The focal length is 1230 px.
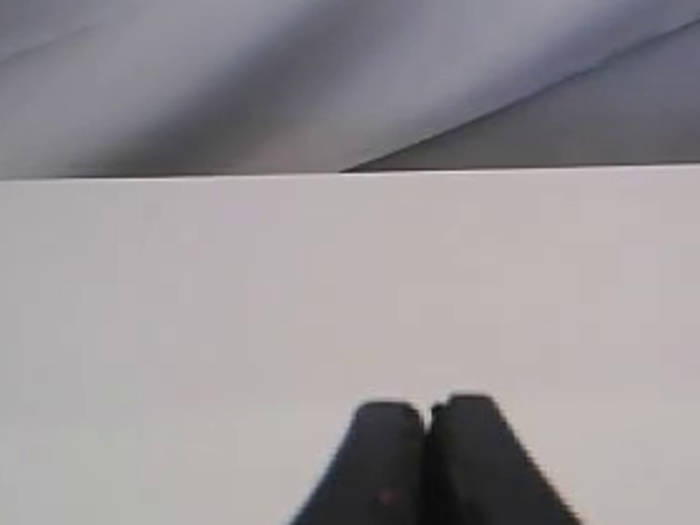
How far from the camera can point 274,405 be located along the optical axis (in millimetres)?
504

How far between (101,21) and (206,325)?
412 mm

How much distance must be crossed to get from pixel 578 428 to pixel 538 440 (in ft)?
0.057

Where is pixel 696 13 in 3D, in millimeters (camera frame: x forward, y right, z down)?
(890, 254, -183)

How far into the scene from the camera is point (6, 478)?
0.474m

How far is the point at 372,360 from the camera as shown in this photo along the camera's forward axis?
1.739ft

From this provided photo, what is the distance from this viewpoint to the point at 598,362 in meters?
0.518

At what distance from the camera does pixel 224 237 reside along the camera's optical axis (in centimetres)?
64.0

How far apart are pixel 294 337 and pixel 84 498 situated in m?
0.126

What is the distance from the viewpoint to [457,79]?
3.011ft

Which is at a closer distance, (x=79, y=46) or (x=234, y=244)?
(x=234, y=244)

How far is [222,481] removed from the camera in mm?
464

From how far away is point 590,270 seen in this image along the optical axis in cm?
59.0

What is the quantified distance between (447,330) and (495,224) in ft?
0.353

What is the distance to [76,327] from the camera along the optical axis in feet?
1.869

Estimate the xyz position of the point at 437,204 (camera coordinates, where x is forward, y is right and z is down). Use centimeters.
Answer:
(66.4, 4.8, -3.1)

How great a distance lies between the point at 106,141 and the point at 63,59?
70 millimetres

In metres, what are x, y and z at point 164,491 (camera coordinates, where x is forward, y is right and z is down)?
(0.462, -0.068, 0.083)

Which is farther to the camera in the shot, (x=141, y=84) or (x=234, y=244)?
(x=141, y=84)

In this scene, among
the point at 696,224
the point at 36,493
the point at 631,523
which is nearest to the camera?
the point at 631,523

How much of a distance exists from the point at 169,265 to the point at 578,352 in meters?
0.212

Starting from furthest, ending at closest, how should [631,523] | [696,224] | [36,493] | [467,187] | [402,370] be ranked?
[467,187]
[696,224]
[402,370]
[36,493]
[631,523]

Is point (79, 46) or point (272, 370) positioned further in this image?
point (79, 46)
